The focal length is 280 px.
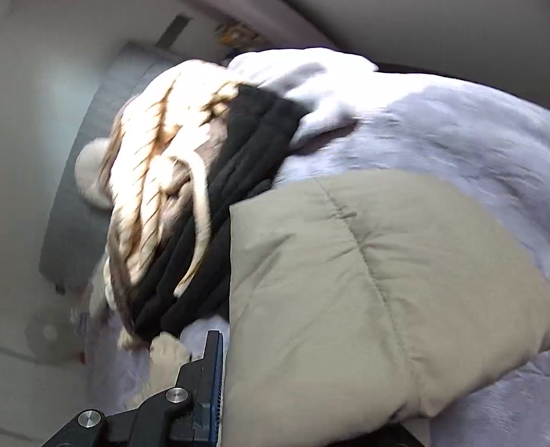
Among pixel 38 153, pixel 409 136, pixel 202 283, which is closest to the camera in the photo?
pixel 409 136

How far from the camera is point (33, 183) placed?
3.563 ft

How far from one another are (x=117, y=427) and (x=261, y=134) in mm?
393

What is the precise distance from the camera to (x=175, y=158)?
446mm

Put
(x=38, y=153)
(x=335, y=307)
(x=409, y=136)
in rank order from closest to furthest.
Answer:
(x=335, y=307) < (x=409, y=136) < (x=38, y=153)

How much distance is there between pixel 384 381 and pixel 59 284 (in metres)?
1.848

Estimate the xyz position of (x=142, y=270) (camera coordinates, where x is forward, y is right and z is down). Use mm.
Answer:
(439, -223, 75)

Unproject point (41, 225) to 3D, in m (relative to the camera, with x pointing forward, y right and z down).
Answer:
(1.179, -1.264, -0.044)

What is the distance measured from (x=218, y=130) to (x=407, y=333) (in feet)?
1.405

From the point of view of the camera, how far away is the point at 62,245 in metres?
1.231

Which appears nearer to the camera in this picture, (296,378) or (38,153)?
(296,378)

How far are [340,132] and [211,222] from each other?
0.707 feet

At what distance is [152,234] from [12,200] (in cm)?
133.3

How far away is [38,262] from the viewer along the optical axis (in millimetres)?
1219

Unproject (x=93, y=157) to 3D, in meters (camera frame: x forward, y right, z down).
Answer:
(1.085, -0.806, -0.335)

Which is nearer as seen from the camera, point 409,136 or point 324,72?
point 409,136

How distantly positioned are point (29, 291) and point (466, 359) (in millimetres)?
1961

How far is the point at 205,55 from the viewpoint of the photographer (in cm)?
142.0

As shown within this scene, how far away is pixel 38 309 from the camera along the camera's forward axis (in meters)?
1.278

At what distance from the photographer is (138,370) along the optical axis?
66.1 cm

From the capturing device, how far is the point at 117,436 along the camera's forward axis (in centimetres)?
4.9

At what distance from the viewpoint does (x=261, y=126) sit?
1.319 feet

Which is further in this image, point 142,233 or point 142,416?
point 142,233
